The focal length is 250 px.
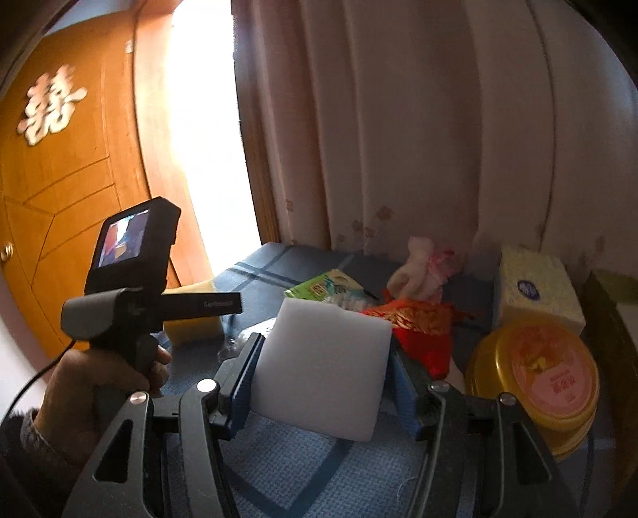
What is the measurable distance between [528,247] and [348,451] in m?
0.294

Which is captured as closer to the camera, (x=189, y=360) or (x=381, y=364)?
(x=381, y=364)

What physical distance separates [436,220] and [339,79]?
20.1 cm

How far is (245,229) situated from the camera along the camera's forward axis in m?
0.998

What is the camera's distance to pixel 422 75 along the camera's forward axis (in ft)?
0.566

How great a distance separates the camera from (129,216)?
0.149 meters

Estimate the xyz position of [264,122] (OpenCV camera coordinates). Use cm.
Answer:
(-9.8, -26.3, 35.7)

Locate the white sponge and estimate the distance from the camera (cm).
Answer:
(323, 366), 9.3 cm

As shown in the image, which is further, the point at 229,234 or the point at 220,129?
the point at 229,234

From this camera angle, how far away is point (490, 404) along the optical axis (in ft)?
0.207

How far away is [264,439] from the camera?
0.456 ft

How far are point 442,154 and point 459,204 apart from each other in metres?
0.062

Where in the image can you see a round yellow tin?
(538, 378)

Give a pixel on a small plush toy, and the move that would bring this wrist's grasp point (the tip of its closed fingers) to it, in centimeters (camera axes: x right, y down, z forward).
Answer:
(423, 271), offset (10.0, -4.0, 10.1)

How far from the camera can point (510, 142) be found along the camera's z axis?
168 millimetres

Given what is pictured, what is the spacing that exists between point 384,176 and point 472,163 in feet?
0.345

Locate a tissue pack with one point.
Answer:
[538, 291]

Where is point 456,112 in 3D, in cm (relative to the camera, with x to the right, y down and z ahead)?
(14.1, -17.0, 18.5)

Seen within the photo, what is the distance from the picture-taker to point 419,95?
0.616ft

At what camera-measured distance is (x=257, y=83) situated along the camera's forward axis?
32.0cm

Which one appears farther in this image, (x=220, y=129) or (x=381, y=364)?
(x=220, y=129)

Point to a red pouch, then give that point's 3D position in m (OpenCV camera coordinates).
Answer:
[419,330], at (0.055, 0.032, 0.129)
